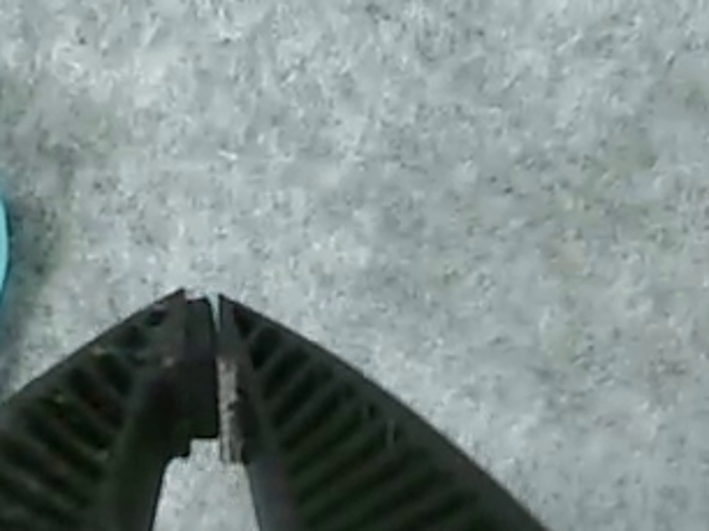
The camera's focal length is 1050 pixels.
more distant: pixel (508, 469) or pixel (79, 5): Pixel (508, 469)
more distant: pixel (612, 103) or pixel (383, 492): Pixel (612, 103)
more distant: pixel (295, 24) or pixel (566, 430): Pixel (566, 430)
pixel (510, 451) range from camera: 17.8 cm
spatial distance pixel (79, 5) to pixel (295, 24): 3.2 cm
